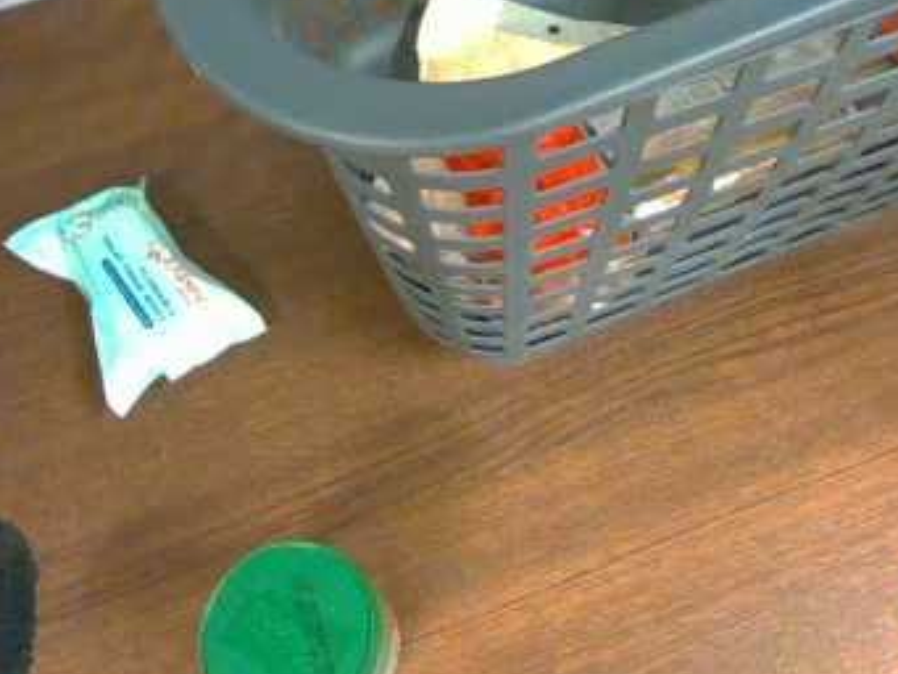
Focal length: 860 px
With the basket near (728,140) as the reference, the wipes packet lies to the left in the picture.
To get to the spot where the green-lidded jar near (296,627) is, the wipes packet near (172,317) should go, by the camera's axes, 3.7 inches to the right, 4.3 inches down and 4.8 inches back.
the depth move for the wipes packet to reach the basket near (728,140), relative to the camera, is closer
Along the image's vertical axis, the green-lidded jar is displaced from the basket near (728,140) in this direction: down.
